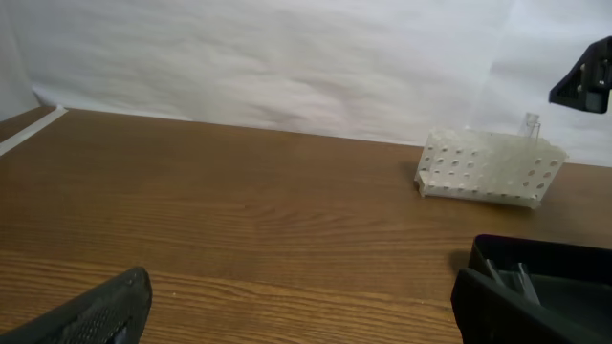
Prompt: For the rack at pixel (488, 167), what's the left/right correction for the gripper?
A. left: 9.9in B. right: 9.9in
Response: B

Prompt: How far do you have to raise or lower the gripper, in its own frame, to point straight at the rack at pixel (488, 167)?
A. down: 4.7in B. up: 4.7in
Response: A

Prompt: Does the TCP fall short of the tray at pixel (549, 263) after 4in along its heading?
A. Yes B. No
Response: A

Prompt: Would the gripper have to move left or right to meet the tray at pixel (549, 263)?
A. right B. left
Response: A

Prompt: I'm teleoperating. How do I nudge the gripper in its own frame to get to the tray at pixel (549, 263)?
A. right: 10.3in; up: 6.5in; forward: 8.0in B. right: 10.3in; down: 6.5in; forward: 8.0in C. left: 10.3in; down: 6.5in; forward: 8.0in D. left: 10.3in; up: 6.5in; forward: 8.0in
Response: B

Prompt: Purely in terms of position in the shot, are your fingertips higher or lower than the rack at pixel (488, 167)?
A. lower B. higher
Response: A

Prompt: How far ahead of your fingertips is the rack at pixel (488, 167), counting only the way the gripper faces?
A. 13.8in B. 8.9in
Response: A

